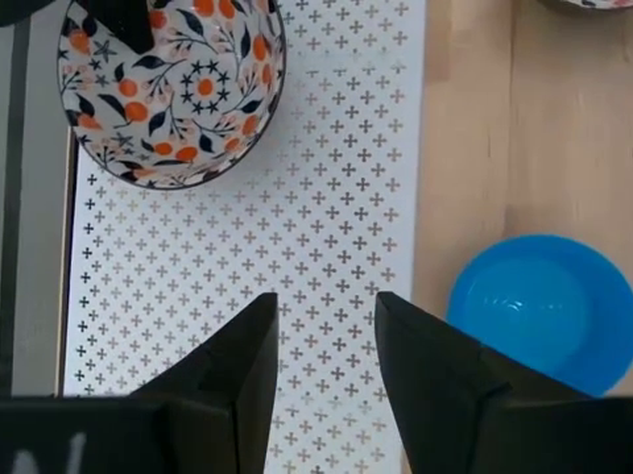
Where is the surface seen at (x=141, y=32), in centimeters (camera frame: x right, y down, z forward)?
(-9.5, -11.1, 22.5)

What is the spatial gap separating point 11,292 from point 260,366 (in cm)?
173.5

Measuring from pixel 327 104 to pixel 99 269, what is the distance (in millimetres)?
177

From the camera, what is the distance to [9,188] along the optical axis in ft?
4.780

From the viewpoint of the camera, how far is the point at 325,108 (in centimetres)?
24.2

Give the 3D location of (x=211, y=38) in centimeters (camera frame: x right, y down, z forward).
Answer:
(-6.0, -11.3, 23.9)

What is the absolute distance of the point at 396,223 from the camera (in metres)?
0.231

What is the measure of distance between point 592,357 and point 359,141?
0.772ft

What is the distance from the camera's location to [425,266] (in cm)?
36.0

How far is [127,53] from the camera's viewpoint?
0.769 ft

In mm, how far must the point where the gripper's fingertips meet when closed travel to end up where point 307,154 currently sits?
149

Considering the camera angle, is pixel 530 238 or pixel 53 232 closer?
pixel 530 238

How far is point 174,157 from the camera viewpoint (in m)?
0.235

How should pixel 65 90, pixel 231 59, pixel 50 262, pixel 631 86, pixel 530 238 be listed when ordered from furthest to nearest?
pixel 50 262, pixel 631 86, pixel 530 238, pixel 231 59, pixel 65 90

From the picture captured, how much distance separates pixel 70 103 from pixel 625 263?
38.9 centimetres

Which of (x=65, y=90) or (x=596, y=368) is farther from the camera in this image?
(x=596, y=368)

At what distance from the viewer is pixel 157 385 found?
0.060m

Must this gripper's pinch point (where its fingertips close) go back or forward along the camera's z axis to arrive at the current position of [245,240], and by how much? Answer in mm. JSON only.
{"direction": "forward", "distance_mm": 139}

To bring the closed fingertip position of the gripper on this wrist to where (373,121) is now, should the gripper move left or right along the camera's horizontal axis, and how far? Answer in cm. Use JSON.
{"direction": "right", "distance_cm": 2.7}

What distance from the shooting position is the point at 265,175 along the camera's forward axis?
248 millimetres

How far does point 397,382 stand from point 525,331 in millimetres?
291

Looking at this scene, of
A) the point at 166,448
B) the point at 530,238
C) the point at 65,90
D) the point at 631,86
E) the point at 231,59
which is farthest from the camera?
the point at 631,86

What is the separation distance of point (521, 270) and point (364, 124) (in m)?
0.191

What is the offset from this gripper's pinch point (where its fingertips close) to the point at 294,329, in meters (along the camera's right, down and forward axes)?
(-0.016, 0.032, 0.131)

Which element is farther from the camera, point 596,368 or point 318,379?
point 596,368

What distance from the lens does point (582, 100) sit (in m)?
0.343

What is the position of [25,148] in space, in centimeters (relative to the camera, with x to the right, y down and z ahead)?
(-104.0, -31.8, 145.4)
